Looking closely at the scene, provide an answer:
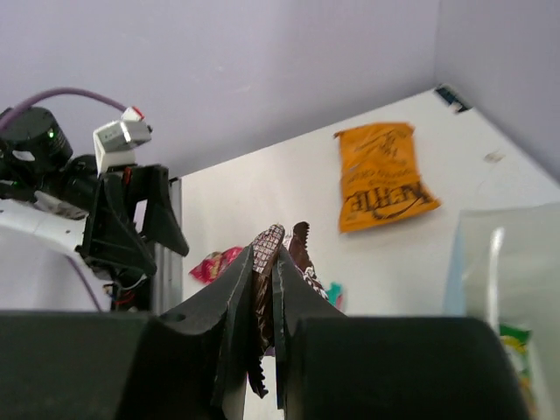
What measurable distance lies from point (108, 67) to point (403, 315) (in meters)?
0.73

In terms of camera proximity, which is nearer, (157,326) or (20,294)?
(157,326)

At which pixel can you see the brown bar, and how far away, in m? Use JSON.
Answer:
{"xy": [302, 249], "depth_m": 0.143}

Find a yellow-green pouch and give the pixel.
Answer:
(516, 341)

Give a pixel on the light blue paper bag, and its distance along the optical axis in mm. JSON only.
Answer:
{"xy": [503, 280], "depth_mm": 379}

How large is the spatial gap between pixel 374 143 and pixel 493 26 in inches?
11.51

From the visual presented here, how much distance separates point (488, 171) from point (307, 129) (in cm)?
44.0

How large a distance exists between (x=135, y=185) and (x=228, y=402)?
39.0 cm

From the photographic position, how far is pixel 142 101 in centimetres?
76.3

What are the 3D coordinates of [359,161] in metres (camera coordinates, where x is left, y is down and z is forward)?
(-0.157, -0.107, 0.682)

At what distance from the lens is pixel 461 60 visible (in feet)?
2.43

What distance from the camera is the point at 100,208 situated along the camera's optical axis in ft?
1.24

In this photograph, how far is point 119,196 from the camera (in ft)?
1.25

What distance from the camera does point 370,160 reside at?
2.175 ft

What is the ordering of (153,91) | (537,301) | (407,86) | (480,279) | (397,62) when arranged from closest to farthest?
(480,279) → (537,301) → (153,91) → (397,62) → (407,86)

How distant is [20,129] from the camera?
36.6 centimetres

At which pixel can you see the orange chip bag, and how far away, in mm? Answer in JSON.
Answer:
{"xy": [381, 173], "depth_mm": 641}

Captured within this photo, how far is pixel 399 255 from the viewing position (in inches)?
22.90

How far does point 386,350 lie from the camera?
0.105ft

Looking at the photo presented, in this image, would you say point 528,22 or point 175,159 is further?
point 175,159

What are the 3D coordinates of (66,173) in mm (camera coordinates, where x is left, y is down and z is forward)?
(261, -51, 414)
